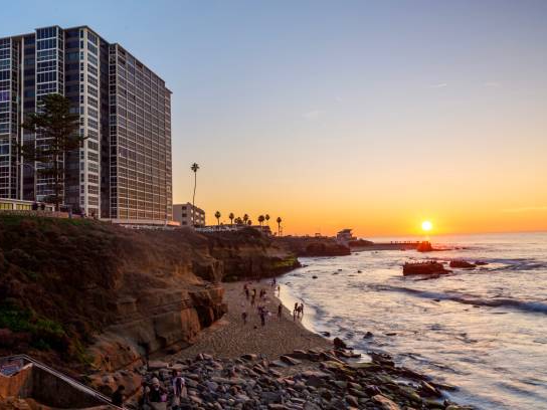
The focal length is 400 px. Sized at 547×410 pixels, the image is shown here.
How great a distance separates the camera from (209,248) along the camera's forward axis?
249 feet

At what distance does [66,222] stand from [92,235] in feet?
14.6

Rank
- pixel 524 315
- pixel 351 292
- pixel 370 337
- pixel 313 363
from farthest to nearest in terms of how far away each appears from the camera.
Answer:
pixel 351 292, pixel 524 315, pixel 370 337, pixel 313 363

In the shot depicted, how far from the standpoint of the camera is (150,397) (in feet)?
52.3

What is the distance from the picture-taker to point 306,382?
2142cm

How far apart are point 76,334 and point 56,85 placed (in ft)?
243

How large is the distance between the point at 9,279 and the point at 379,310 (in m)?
38.1

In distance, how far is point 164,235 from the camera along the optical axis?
6089cm

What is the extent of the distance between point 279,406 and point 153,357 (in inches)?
362

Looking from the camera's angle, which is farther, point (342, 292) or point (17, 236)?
point (342, 292)

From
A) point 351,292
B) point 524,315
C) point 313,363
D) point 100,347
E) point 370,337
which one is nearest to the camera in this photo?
point 100,347

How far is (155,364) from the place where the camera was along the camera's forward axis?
68.3 feet

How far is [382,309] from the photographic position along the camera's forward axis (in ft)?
155

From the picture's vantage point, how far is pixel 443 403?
2012 cm

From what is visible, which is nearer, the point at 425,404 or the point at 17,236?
the point at 425,404

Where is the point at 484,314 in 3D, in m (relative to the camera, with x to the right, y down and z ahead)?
(22.90, 11.89, 43.67)

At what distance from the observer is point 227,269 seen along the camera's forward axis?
260ft

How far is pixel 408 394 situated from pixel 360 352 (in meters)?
8.31

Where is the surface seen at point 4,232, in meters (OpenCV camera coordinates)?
(-17.54, 1.81, 25.33)

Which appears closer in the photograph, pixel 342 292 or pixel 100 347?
pixel 100 347

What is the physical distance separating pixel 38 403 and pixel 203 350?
47.1 feet

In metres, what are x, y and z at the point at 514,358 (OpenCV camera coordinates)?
(16.79, 10.71, 28.05)

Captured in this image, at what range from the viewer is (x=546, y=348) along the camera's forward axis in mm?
30447
